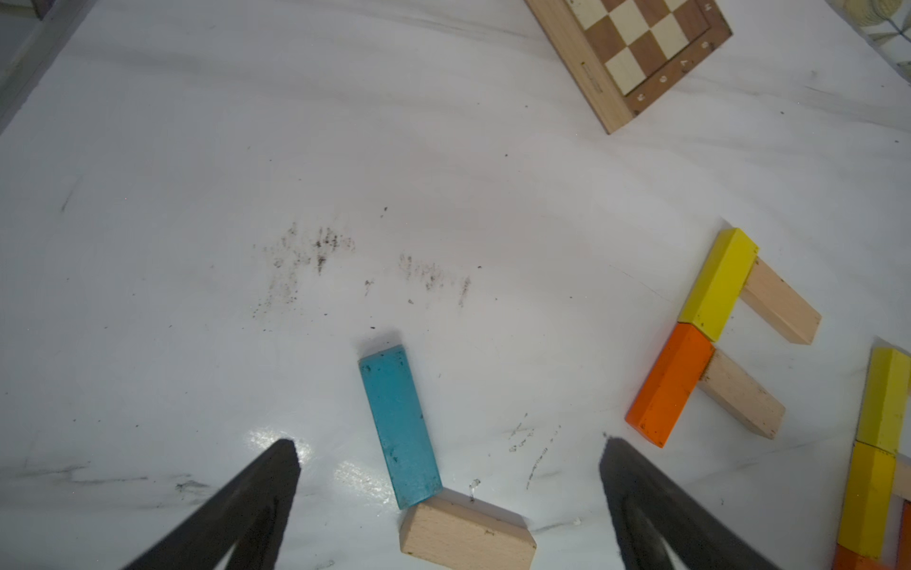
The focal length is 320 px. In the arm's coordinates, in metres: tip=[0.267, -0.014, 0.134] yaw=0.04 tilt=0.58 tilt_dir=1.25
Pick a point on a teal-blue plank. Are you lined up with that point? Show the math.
Teal-blue plank: pixel (384, 369)
Where the gripper would land: (412, 375)
Gap right in the picture ≈ -0.017 m
Gap up in the picture ≈ 0.005 m
Picture right, in the arm's axes = (cos(yaw), sin(yaw)) = (cos(0.04), sin(0.04)) = (0.999, 0.040)
Picture up, in the arm's axes = (-sin(yaw), cos(yaw)) = (-0.040, 0.999)
Move = gap right * picture right + gap up * picture up = -0.017 * (0.999, 0.040) + 0.005 * (-0.040, 0.999) = (-0.017, 0.004) m
Goal = tip + move = (0.267, -0.014) + (-0.017, 0.004) = (0.250, -0.010) m
Distance to move = sqrt((-0.017)^2 + 0.004^2) = 0.017 m
Lined up (within 0.02 m)? 0.017 < 0.02, so yes
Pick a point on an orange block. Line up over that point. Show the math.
Orange block: pixel (684, 357)
Where the gripper would land: (412, 375)
Gap right in the picture ≈ 0.212 m
Gap up in the picture ≈ 0.004 m
Picture right, in the arm's axes = (cos(yaw), sin(yaw)) = (cos(0.04), sin(0.04)) = (0.999, 0.040)
Picture up, in the arm's axes = (-sin(yaw), cos(yaw)) = (-0.040, 0.999)
Move = gap right * picture right + gap up * picture up = 0.212 * (0.999, 0.040) + 0.004 * (-0.040, 0.999) = (0.212, 0.012) m
Goal = tip + move = (0.267, -0.014) + (0.212, 0.012) = (0.479, -0.002) m
Distance to move = sqrt(0.212^2 + 0.012^2) = 0.212 m
Lined up before the move (within 0.02 m)? 0.212 >= 0.02, so no
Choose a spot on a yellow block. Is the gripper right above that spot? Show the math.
Yellow block: pixel (713, 295)
Where the gripper would land: (412, 375)
Gap right in the picture ≈ 0.242 m
Gap up in the picture ≈ 0.048 m
Picture right, in the arm's axes = (cos(yaw), sin(yaw)) = (cos(0.04), sin(0.04)) = (0.999, 0.040)
Picture up, in the arm's axes = (-sin(yaw), cos(yaw)) = (-0.040, 0.999)
Move = gap right * picture right + gap up * picture up = 0.242 * (0.999, 0.040) + 0.048 * (-0.040, 0.999) = (0.240, 0.058) m
Goal = tip + move = (0.267, -0.014) + (0.240, 0.058) = (0.507, 0.044) m
Distance to move = sqrt(0.240^2 + 0.058^2) = 0.247 m
Lined up (within 0.02 m)? 0.247 >= 0.02, so no
